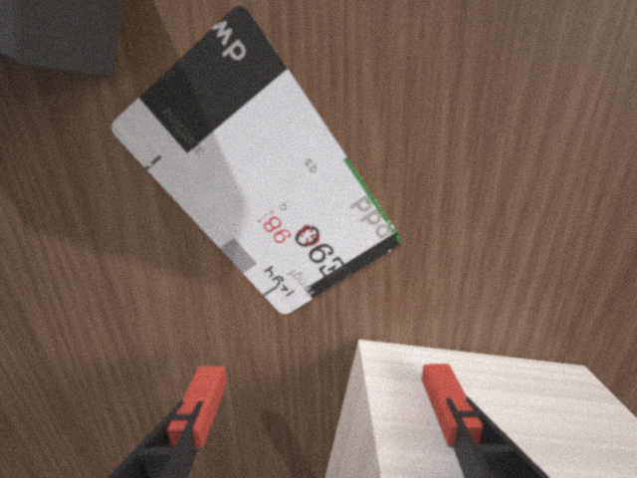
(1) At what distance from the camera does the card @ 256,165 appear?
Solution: The card @ 256,165 lies at roughly 3.9 in from the camera.
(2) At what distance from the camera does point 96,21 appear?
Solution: Point 96,21 lies at roughly 3.0 in from the camera.
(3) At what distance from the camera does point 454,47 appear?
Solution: Point 454,47 lies at roughly 3.5 in from the camera.
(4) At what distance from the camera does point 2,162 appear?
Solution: Point 2,162 lies at roughly 4.0 in from the camera.
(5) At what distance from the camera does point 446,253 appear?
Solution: Point 446,253 lies at roughly 4.4 in from the camera.
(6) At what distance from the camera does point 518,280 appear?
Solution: Point 518,280 lies at roughly 4.6 in from the camera.
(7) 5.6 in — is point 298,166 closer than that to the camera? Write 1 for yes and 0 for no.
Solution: 1
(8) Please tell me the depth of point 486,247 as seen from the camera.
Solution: From the lens, point 486,247 is about 4.4 in away.
